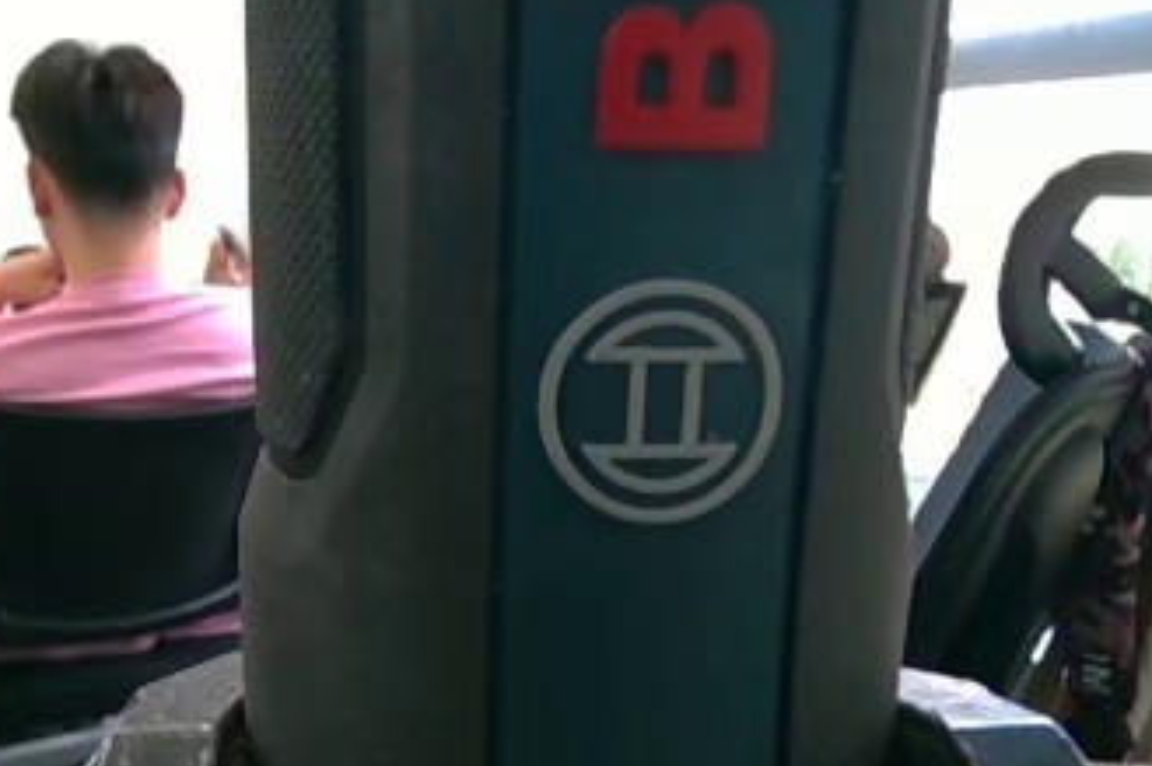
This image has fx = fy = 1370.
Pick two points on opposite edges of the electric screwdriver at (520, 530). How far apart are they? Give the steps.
Physical size: about 3.5 cm
Endpoints: (243, 529), (905, 532)
Size in pixels = sqrt((905 - 243)^2 + (532 - 529)^2) = 662 px
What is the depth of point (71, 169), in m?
1.501
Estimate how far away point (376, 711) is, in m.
0.070
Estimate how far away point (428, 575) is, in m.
0.067
